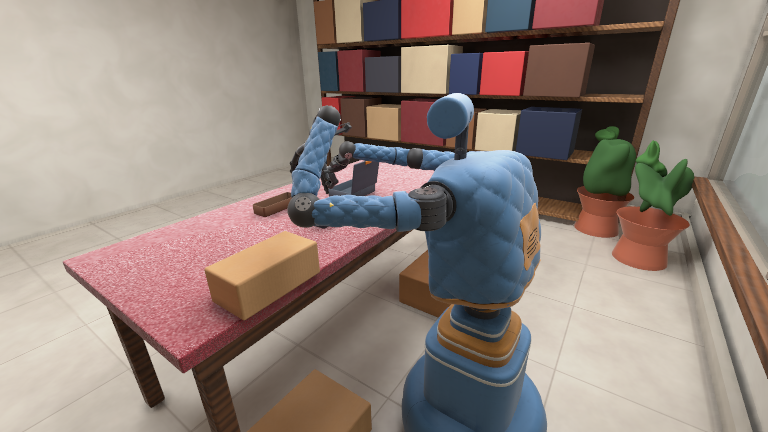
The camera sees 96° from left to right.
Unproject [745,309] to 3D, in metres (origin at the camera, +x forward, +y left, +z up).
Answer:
(1.162, -1.218, -0.315)

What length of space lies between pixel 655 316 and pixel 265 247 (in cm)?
228.9

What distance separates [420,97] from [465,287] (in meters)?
3.53

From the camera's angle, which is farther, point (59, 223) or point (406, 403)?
point (59, 223)

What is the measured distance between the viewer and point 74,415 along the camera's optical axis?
5.026 ft

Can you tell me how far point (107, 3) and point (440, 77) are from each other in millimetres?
3272

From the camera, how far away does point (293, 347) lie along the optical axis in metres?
1.89

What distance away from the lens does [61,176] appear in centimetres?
328.7

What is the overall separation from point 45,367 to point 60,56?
2837mm

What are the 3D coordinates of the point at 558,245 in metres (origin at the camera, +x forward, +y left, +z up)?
(2.911, -1.473, -0.249)

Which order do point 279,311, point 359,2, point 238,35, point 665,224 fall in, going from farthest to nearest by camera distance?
point 238,35
point 359,2
point 665,224
point 279,311

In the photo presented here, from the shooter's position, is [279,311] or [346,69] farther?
[346,69]

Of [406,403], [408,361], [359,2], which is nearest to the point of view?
[406,403]

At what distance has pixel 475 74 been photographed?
3200 millimetres

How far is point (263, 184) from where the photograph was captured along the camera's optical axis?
4.61 metres

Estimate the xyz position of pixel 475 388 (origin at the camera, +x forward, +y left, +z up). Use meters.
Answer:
(1.161, -0.308, -0.581)

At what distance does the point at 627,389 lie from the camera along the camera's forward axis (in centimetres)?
160.9

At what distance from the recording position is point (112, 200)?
12.026 feet

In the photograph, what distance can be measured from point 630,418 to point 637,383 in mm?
231

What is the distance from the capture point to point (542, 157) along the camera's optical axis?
10.210 ft

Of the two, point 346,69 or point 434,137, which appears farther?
point 346,69

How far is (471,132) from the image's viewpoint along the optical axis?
3.40 metres

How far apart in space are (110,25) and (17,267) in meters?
2.35
